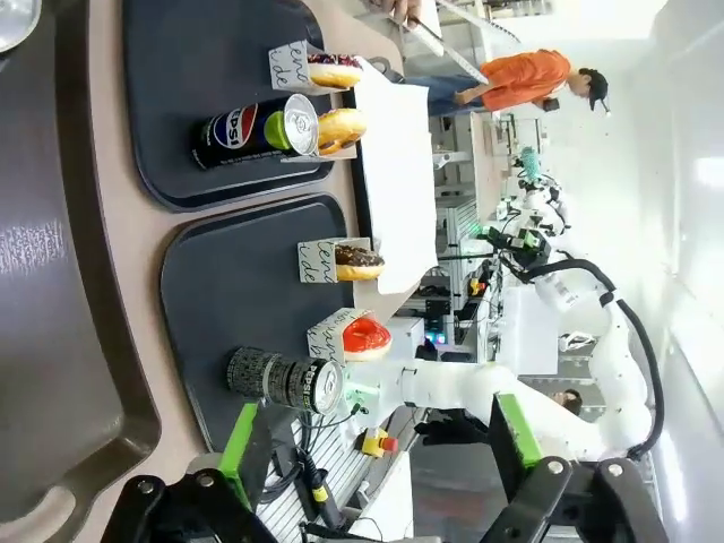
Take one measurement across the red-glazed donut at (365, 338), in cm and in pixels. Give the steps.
True size: about 6.3 cm
Opposite edges: (367, 318), (367, 360)
Size in the image = 360 - 318 = 42 px
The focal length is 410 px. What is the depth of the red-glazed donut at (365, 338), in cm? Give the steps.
Distance = focal length * true size / size in the image = 410 * 6.3 / 42 = 61.5 cm
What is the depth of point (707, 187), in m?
2.656
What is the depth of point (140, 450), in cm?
28.2
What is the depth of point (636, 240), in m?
4.056
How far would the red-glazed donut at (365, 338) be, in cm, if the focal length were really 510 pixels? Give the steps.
Distance = focal length * true size / size in the image = 510 * 6.3 / 42 = 76.5 cm
